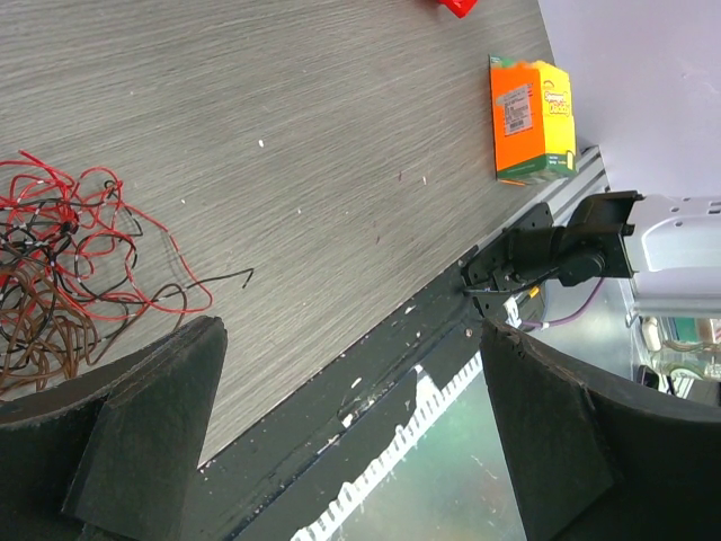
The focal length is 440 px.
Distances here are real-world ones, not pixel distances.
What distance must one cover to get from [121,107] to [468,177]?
0.359m

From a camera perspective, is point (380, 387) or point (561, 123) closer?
point (380, 387)

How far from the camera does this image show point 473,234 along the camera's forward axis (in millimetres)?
514

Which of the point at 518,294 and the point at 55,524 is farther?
the point at 518,294

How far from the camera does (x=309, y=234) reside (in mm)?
377

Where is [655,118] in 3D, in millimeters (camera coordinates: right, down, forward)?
(436, -229, 649)

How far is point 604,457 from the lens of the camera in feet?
0.248

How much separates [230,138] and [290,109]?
2.44 inches

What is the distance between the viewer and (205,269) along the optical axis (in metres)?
0.322

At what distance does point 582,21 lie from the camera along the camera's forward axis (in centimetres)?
63.4

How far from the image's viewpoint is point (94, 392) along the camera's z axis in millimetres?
82

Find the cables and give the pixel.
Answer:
(68,259)

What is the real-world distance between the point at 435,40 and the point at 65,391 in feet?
1.672

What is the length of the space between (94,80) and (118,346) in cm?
17.2

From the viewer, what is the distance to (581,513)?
8.3 cm

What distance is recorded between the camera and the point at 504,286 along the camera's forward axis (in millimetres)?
529

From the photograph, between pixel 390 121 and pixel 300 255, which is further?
pixel 390 121

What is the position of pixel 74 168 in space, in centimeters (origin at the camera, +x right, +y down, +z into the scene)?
(-17.9, -6.5, 27.3)
